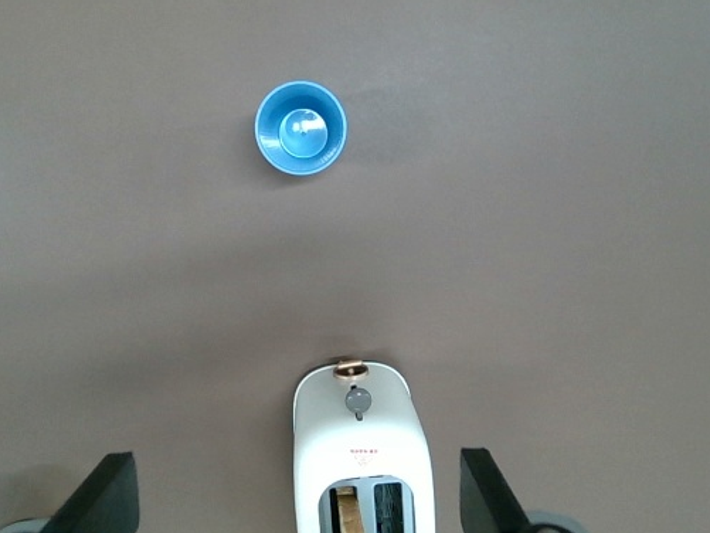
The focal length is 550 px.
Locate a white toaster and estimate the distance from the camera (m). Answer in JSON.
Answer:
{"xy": [360, 471], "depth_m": 0.490}

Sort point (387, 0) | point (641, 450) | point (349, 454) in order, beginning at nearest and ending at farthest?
point (349, 454), point (387, 0), point (641, 450)

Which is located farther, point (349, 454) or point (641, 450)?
point (641, 450)

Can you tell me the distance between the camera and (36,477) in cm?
65.5

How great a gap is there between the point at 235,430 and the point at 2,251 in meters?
0.336

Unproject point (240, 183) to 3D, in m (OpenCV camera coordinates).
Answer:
(-0.126, -0.091, 0.596)

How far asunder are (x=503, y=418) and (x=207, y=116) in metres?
0.489

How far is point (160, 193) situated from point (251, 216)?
0.102m

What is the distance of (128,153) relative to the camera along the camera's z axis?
58.2cm

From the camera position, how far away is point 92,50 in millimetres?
559

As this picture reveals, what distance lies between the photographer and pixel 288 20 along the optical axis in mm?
567

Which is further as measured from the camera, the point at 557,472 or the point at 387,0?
the point at 557,472

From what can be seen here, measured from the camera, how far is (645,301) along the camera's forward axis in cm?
64.5

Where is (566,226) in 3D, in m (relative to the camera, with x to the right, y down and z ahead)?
(0.236, -0.045, 0.622)

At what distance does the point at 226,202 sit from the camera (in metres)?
0.600

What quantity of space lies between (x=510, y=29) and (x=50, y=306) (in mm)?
594

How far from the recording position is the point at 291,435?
25.88 inches

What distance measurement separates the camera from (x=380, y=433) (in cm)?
49.5
